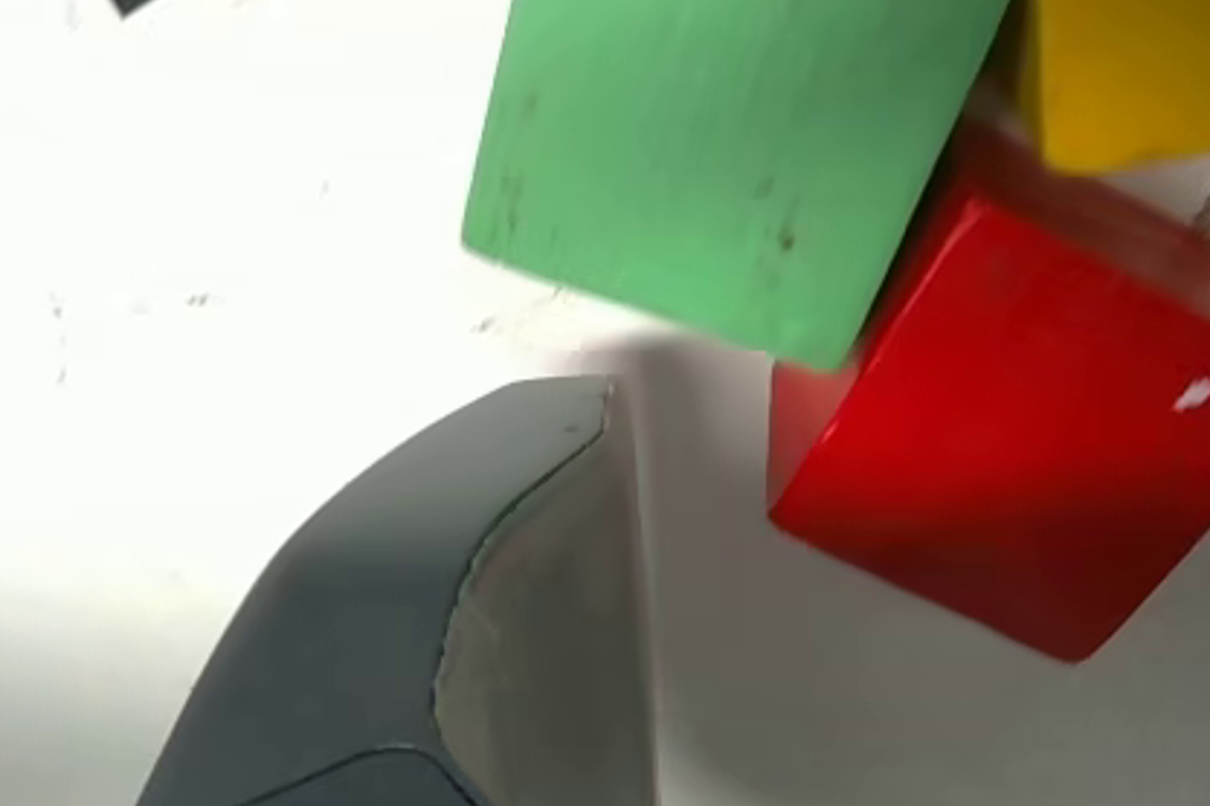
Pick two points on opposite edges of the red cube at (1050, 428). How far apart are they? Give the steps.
Real size ≈ 3.9 cm
Endpoints: (883, 296), (1193, 540)
Apparent size = sqrt((1193 - 883)^2 + (540 - 296)^2) = 395 px
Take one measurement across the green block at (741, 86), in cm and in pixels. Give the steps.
Real size ≈ 4.0 cm
Endpoints: (513, 9), (939, 153)
Apparent size = sqrt((939 - 513)^2 + (153 - 9)^2) = 450 px
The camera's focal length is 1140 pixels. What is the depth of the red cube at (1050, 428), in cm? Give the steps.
Depth = focal length * real size / apparent size = 1140 * 3.9 / 395 = 11.3 cm
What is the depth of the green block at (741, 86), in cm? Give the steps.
Depth = focal length * real size / apparent size = 1140 * 4.0 / 450 = 10.1 cm
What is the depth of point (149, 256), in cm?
16.0
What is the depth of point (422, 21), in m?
0.137
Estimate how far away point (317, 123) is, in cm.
14.6
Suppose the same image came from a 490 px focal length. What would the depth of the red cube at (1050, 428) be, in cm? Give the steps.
Depth = focal length * real size / apparent size = 490 * 3.9 / 395 = 4.8 cm
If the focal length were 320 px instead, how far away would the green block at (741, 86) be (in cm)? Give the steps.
Depth = focal length * real size / apparent size = 320 * 4.0 / 450 = 2.8 cm
